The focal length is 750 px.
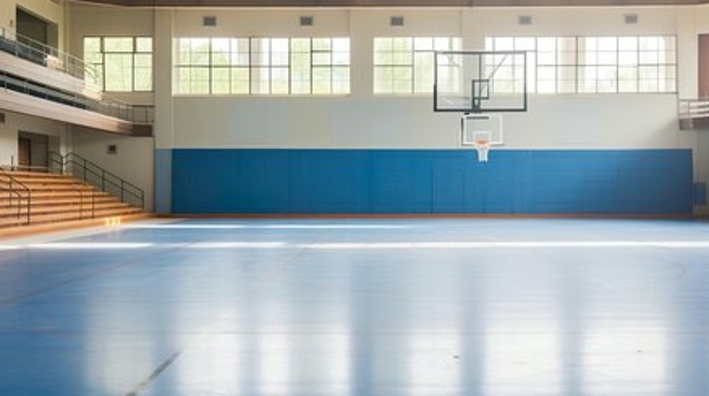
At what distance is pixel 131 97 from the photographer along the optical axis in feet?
117

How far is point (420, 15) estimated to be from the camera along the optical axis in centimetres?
3508

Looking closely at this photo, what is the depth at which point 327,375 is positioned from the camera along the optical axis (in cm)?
587

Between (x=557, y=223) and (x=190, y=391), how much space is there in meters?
26.6

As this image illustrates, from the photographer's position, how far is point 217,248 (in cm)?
1825

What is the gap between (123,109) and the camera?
117 ft

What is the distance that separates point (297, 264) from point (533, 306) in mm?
6142

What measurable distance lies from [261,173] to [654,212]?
18.7 m

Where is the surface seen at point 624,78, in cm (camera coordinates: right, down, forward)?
(1274, -567, 3548)

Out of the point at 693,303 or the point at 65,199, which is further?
the point at 65,199

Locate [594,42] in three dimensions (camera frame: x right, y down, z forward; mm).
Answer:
(11360, -7354, 35410)

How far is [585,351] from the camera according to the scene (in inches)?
265

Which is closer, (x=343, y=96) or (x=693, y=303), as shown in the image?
(x=693, y=303)

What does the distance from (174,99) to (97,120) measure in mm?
4952

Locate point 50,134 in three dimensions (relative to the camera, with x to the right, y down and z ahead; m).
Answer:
(-13.71, -2.85, 33.53)

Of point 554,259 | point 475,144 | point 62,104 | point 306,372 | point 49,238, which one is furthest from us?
point 475,144

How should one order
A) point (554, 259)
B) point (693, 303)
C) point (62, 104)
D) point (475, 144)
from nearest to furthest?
point (693, 303) → point (554, 259) → point (62, 104) → point (475, 144)

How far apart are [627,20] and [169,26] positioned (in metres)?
21.5

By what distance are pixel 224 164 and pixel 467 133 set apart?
1171cm

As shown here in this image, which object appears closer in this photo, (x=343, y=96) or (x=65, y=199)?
(x=65, y=199)

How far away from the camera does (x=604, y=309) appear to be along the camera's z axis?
9003mm

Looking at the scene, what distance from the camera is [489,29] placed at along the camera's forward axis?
35187 millimetres

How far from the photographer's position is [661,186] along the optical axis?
3552 cm
